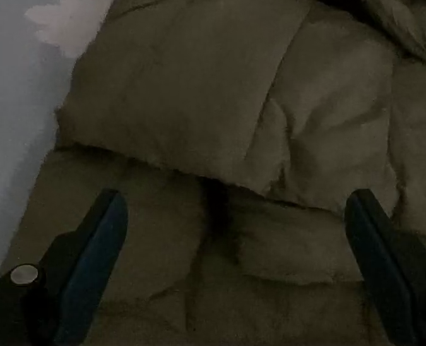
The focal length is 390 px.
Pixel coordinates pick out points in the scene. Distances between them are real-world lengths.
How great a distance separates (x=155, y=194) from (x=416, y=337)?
0.156 metres

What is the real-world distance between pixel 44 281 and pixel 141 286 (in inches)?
4.23

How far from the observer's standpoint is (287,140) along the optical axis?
0.191m

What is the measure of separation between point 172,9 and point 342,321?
0.687 ft

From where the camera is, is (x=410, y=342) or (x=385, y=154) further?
(x=385, y=154)

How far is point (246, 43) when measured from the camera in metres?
0.215

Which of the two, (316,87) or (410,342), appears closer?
(410,342)

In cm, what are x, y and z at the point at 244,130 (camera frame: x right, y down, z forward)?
(1.6, -2.1, 18.8)

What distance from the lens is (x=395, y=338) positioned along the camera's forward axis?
7.5cm

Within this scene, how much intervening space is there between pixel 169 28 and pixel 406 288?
19.4 cm

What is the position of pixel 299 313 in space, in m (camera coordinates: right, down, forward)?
(0.043, 0.074, 0.189)

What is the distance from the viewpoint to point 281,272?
188mm

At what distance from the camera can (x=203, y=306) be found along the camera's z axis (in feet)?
0.608

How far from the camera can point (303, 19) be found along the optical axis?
0.768ft

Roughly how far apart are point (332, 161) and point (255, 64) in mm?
68

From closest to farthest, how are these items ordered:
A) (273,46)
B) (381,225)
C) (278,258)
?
1. (381,225)
2. (278,258)
3. (273,46)

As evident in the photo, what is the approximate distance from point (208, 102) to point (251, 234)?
0.068 meters

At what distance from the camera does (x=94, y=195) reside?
0.198m

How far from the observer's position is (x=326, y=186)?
0.617 feet

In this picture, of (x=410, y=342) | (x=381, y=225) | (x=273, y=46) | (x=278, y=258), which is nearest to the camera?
(x=410, y=342)

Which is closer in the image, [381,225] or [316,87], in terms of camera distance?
[381,225]

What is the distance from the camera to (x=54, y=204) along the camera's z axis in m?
0.197

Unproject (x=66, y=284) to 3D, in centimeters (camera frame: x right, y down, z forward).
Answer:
(-3.2, 2.6, 8.0)
